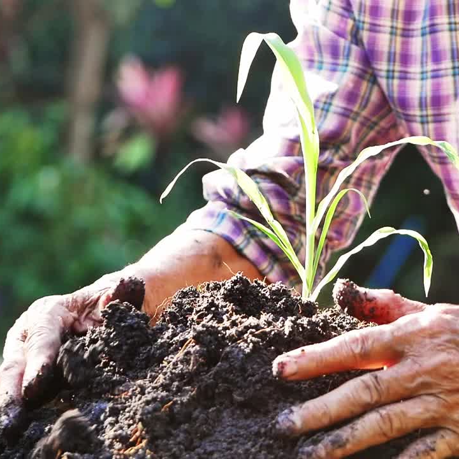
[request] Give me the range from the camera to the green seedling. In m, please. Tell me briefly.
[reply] The green seedling lies at roughly 0.861 meters from the camera.
